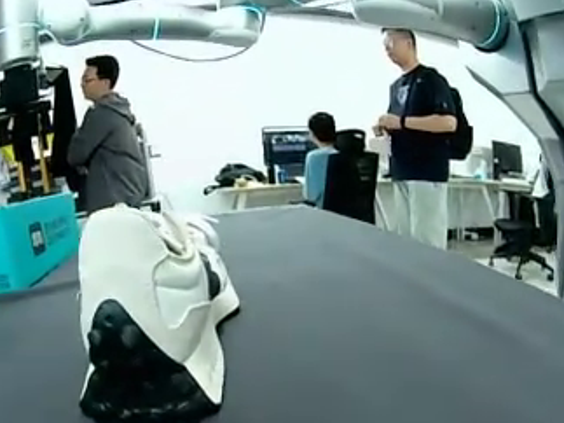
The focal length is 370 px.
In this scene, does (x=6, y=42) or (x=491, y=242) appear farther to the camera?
(x=491, y=242)

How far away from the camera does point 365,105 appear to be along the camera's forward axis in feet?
11.90

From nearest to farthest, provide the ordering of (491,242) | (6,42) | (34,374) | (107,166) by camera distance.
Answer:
(34,374) < (6,42) < (107,166) < (491,242)

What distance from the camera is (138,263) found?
17.5 centimetres

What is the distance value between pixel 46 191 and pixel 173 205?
119.7 centimetres

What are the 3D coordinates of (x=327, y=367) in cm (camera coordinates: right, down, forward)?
(3.3, 10.4, 23.2)

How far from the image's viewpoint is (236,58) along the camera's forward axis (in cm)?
326.0

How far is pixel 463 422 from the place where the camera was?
0.533 ft

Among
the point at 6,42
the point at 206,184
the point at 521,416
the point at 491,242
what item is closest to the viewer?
the point at 521,416

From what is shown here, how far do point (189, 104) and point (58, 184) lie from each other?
4.472 feet

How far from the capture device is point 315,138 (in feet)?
8.28

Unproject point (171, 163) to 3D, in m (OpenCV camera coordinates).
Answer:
(-0.957, -0.454, 3.186)

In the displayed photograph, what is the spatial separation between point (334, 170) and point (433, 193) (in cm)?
73.0

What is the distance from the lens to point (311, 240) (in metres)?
0.66

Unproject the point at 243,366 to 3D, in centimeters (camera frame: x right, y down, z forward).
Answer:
(-2.6, 10.7, 24.1)

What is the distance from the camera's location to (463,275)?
1.379ft

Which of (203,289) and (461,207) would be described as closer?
(203,289)

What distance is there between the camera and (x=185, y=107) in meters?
3.18

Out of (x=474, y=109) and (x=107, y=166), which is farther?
(x=474, y=109)

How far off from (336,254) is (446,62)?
4.24 m

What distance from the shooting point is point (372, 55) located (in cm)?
359.7

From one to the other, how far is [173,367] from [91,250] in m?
0.08

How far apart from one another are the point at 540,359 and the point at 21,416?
0.38 meters
